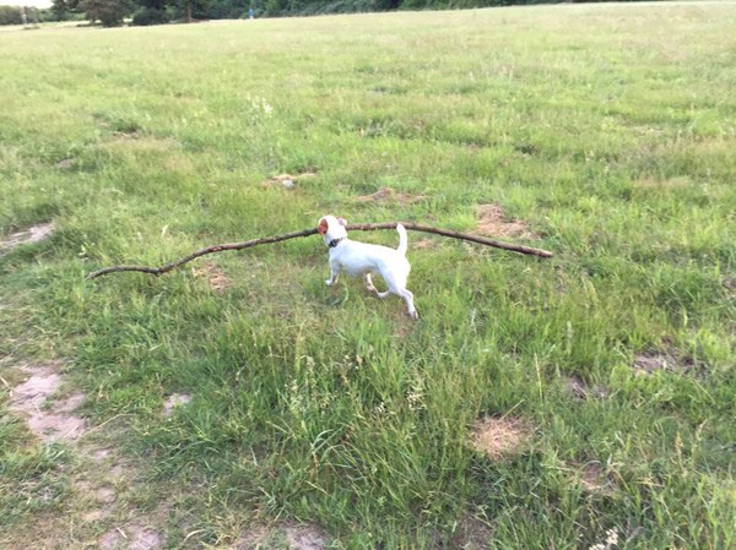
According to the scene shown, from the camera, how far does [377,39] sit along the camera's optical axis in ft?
67.4

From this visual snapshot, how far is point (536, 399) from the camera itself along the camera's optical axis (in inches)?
112

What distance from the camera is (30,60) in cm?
1797

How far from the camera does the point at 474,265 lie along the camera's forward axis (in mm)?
4297

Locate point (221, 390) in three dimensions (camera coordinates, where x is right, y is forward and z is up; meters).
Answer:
(-0.81, 3.09, -0.64)

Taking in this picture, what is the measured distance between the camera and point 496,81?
10.6 metres

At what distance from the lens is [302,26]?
33.2 metres

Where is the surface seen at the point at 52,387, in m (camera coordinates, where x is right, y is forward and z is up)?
(-1.87, 3.31, -0.67)

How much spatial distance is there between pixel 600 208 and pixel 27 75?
15272 mm

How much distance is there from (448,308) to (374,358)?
803mm

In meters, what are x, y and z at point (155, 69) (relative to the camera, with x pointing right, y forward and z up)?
(-5.54, 14.54, 5.37)

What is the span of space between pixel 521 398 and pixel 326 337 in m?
1.20

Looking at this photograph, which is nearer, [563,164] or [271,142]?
[563,164]

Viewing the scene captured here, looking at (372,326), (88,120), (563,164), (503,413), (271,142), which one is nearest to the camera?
(503,413)

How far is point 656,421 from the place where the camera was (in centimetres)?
264

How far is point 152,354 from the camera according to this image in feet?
11.5

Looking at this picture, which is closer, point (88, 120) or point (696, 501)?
point (696, 501)

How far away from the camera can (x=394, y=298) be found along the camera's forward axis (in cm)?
386

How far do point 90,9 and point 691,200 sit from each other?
8686cm

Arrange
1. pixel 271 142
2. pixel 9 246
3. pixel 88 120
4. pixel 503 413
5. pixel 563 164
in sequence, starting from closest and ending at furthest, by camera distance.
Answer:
pixel 503 413 < pixel 9 246 < pixel 563 164 < pixel 271 142 < pixel 88 120

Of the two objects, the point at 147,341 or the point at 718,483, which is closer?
the point at 718,483

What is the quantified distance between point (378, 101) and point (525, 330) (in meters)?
6.99

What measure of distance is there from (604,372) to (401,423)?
3.91 feet
